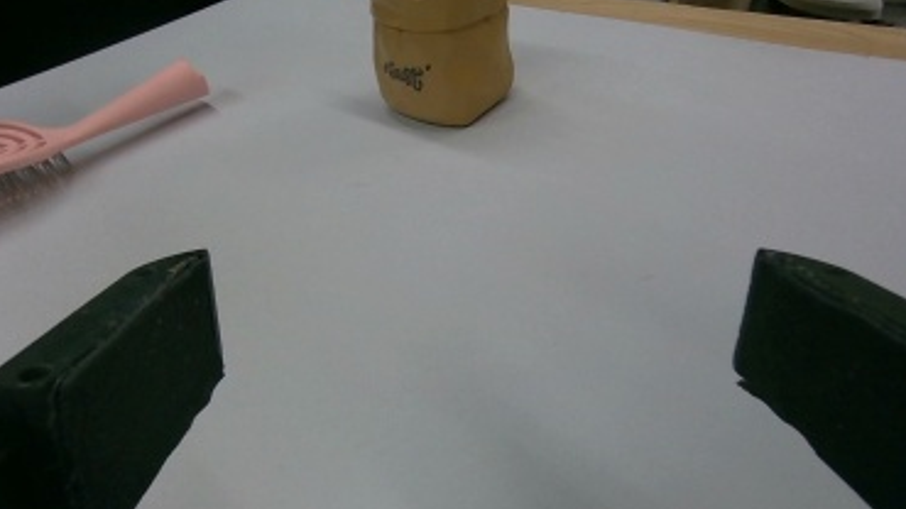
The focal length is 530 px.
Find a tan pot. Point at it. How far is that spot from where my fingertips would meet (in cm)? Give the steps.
Where the fingertips would meet: pixel (469, 263), depth ≈ 11.2 cm
Tan pot: pixel (441, 42), depth ≈ 27.9 cm
Ahead = object depth − fingertip depth = 27.9 − 11.2 = 16.7 cm
Right of the fingertips ≈ -0.1 cm
Down from the fingertips ≈ -10.6 cm
Total distance = √(ahead² + right² + down²) = √(16.7² + (-0.1)² + (-10.6)²) = 19.8 cm
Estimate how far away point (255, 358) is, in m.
0.206
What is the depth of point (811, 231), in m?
0.208
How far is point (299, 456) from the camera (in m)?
0.172
